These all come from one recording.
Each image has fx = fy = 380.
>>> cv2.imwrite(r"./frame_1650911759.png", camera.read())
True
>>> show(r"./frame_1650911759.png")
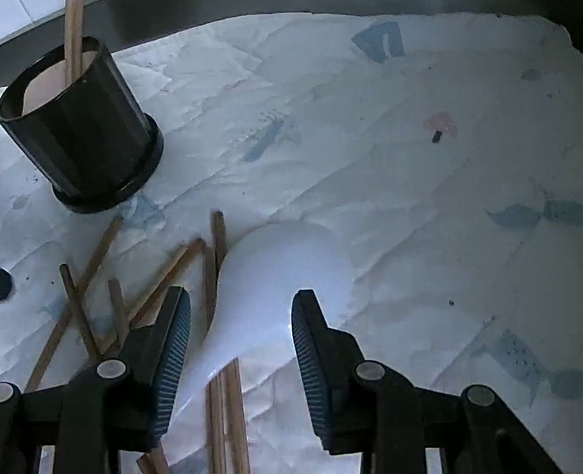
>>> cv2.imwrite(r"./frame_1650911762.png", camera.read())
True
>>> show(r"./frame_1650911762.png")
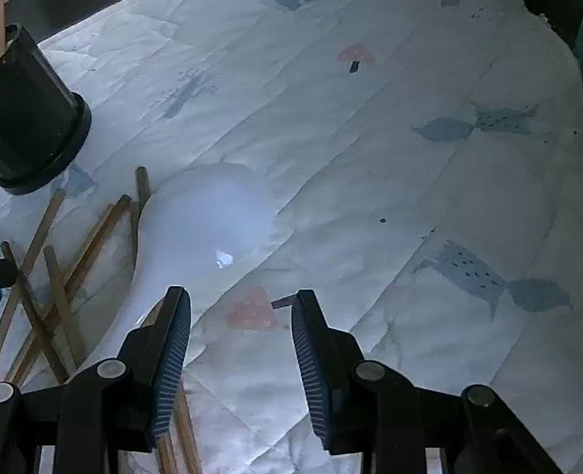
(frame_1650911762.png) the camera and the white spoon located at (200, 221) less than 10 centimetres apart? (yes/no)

no

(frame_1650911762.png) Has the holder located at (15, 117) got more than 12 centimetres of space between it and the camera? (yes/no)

yes

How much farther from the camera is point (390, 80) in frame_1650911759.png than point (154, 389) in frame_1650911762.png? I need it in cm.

22.2

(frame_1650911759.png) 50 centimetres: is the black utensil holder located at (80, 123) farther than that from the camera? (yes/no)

no

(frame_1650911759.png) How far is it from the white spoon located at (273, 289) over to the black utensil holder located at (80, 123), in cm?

17.1

